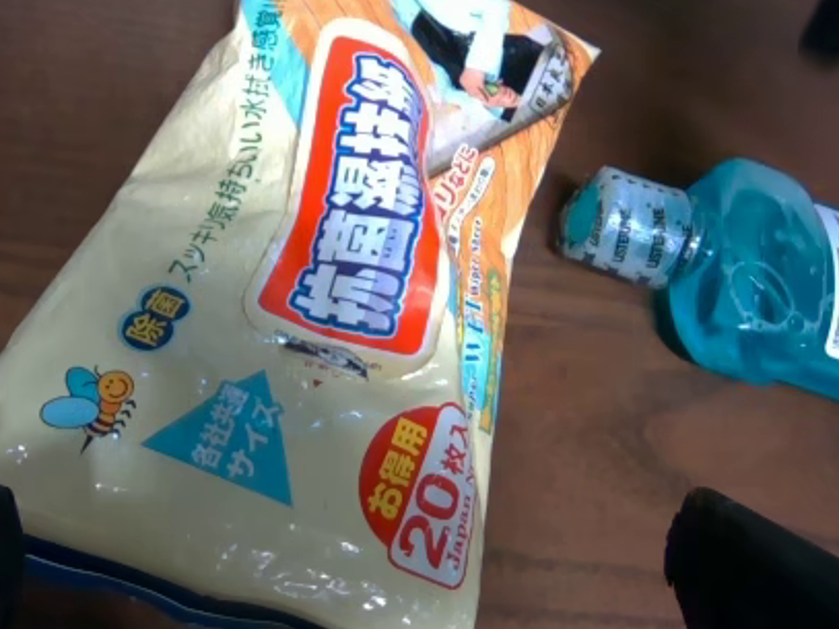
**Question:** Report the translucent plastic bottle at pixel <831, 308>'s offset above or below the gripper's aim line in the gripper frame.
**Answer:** Down: 23 mm.

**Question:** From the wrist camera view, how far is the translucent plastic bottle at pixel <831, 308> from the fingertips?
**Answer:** 188 mm.

